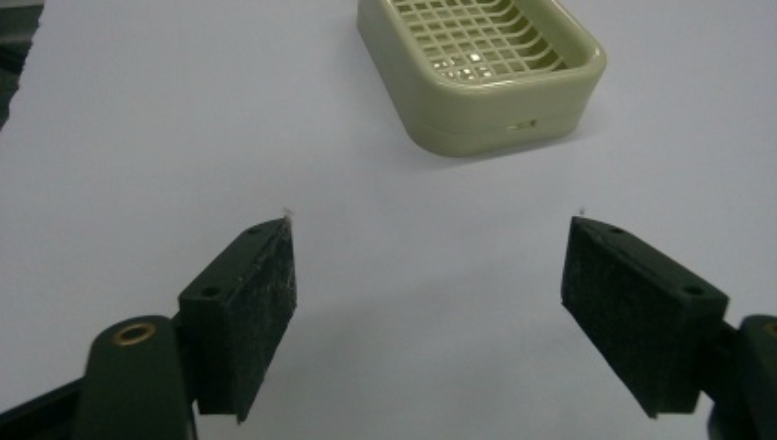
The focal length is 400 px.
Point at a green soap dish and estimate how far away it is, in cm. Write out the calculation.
Location: (492, 65)
Endpoints: (383, 77), (598, 77)
Apparent size = 598 − 383 = 215 px
True size ≈ 9.2 cm
Distance from the camera = focal length × true size ÷ apparent size = 400 × 9.2 ÷ 215 = 17.1 cm
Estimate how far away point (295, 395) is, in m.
0.116
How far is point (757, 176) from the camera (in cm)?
17.6
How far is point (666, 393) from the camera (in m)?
0.070
